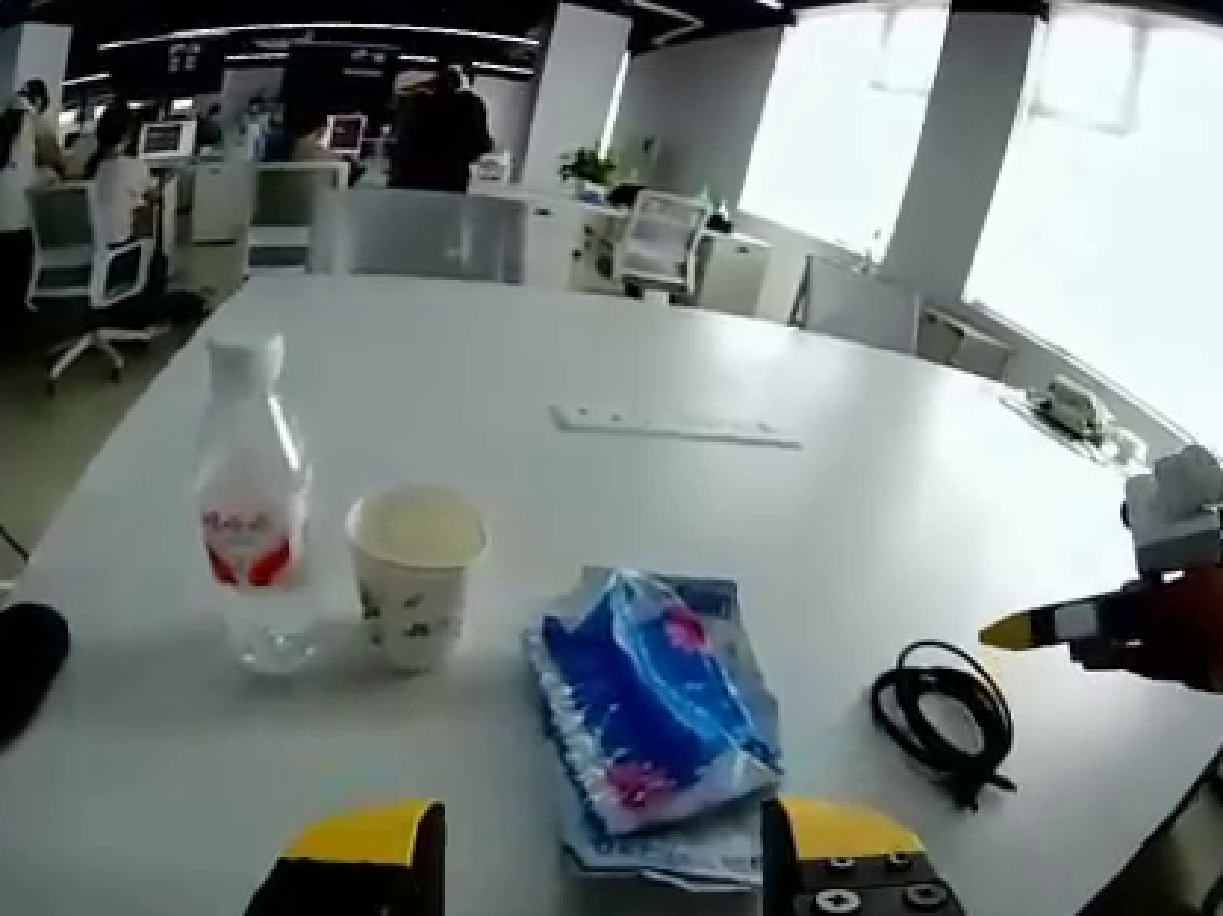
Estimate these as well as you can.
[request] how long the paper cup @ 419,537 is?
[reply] 9.3cm
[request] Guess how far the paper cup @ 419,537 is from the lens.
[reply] 32.0cm
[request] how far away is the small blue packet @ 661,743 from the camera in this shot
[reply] 27.5cm
